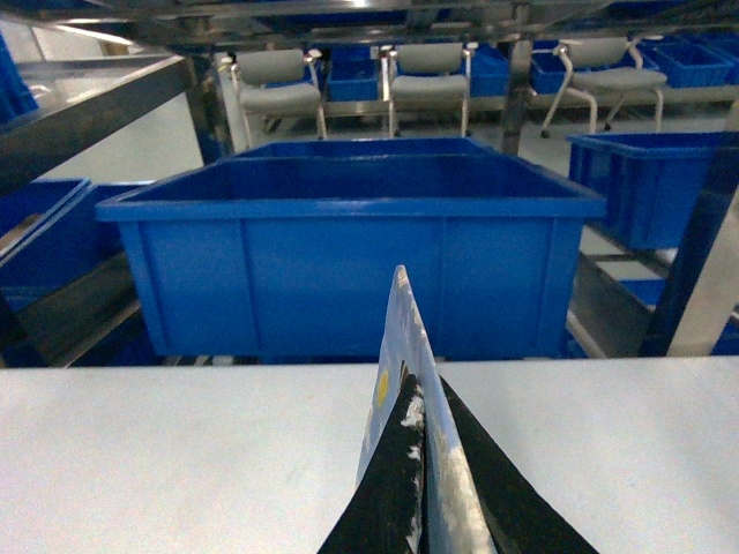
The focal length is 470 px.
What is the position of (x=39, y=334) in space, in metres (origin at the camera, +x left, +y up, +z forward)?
(0.382, -0.055, 0.518)

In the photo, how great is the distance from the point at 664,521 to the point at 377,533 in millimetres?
306

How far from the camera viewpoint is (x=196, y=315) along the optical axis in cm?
47.7

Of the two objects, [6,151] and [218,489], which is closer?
[218,489]

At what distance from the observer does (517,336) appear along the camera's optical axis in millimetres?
473

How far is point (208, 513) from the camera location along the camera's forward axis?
0.302 m

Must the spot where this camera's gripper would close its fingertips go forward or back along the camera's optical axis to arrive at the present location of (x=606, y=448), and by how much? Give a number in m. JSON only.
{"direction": "forward", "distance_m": 0.231}

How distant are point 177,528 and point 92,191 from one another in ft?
3.852

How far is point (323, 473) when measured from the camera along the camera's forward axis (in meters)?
0.322

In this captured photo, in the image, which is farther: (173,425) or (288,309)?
(288,309)

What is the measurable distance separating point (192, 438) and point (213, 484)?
4.9 cm

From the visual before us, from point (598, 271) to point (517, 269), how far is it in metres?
0.188

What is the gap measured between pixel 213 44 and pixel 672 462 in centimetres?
90.5

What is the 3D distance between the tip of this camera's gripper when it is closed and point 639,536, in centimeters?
26.4

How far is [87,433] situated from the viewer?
36.1cm

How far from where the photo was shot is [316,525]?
0.292m

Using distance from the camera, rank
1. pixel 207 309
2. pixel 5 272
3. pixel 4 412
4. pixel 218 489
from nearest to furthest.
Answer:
1. pixel 218 489
2. pixel 4 412
3. pixel 207 309
4. pixel 5 272

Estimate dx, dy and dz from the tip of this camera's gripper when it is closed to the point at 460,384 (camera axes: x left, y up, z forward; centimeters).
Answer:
(-5.6, -5.9, 28.3)

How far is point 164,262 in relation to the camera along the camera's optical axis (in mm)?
456

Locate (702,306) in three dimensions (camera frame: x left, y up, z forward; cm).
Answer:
(-26.0, -1.7, 37.6)

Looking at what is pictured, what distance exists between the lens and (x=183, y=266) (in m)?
0.455

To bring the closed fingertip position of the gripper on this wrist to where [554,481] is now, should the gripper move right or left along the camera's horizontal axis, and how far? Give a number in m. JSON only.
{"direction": "right", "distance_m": 0.108}

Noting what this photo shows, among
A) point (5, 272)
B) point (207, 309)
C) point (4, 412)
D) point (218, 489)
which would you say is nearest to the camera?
point (218, 489)

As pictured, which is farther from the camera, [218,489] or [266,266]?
[266,266]

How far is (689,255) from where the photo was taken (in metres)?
0.368

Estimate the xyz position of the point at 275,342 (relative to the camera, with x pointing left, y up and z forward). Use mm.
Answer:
(109, -59, 484)

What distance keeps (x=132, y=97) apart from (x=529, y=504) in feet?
2.986
